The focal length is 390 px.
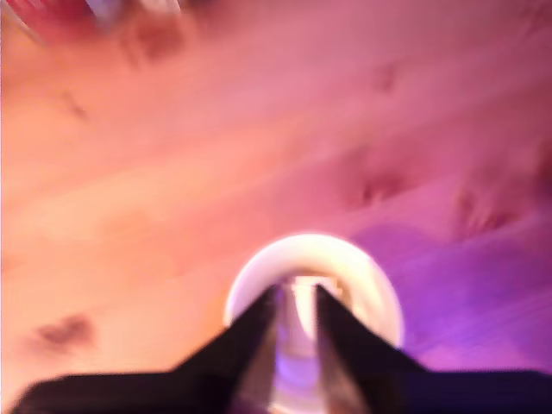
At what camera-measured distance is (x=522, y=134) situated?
0.953 ft

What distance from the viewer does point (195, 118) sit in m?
0.314

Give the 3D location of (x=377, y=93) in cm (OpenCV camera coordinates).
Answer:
(7.8, -9.3, 31.0)

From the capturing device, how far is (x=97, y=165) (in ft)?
1.003

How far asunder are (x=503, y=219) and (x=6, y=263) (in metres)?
0.353

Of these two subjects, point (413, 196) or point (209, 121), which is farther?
point (209, 121)

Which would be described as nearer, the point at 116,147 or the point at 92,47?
the point at 116,147

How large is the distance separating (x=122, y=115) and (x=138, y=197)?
76 millimetres

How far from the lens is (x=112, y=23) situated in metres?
0.351

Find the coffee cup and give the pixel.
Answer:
(315, 285)

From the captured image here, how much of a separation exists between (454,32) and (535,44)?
64 millimetres

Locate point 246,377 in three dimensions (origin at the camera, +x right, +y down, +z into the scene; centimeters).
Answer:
(-0.6, 3.3, 7.8)

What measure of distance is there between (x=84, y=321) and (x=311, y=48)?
27.2 centimetres

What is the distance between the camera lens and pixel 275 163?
0.296 metres

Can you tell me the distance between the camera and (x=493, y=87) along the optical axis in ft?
1.000

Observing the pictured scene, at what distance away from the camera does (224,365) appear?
0.079m

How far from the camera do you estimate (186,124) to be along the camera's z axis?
31.3 cm

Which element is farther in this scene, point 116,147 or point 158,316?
point 116,147
